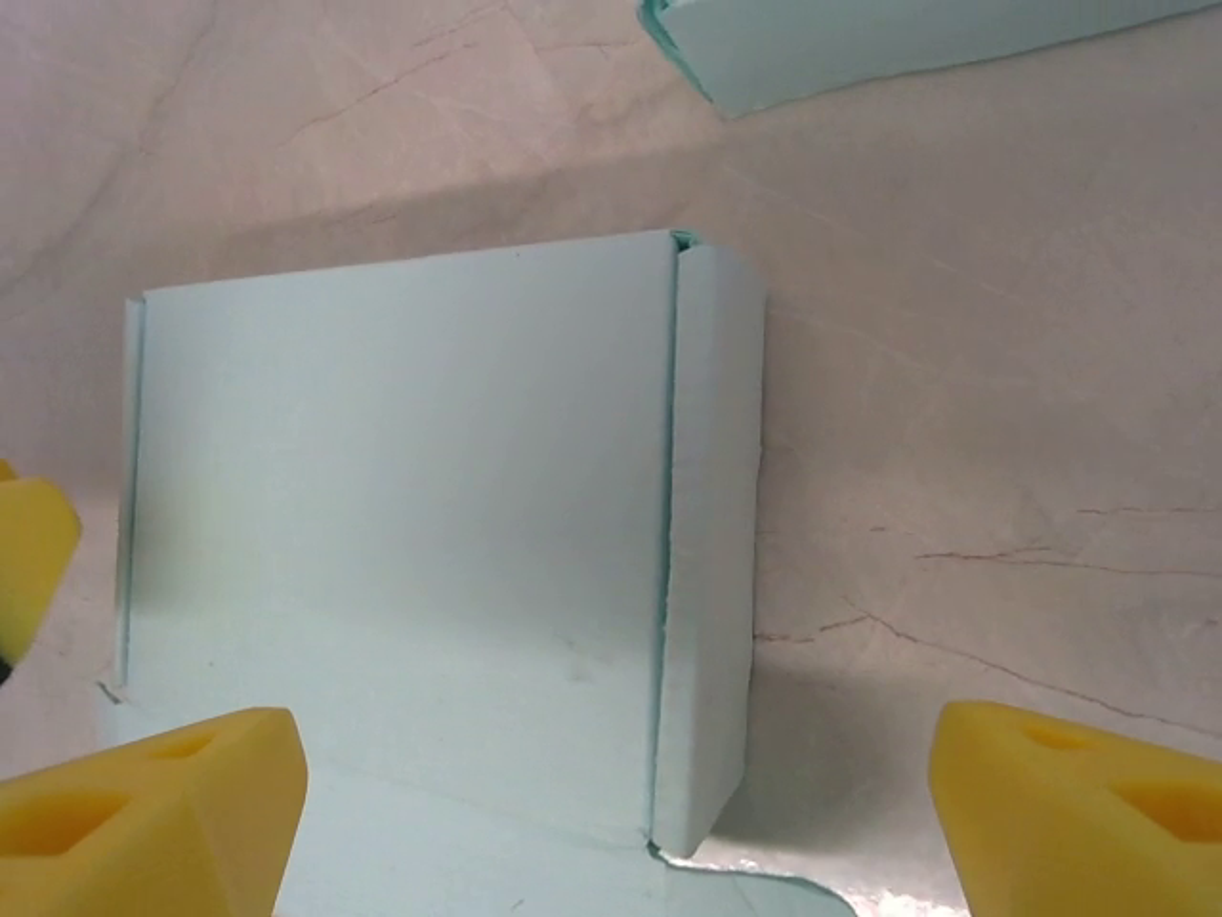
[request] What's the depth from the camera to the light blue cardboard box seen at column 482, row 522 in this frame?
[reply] The distance from the camera to the light blue cardboard box seen at column 482, row 522 is 0.139 metres.
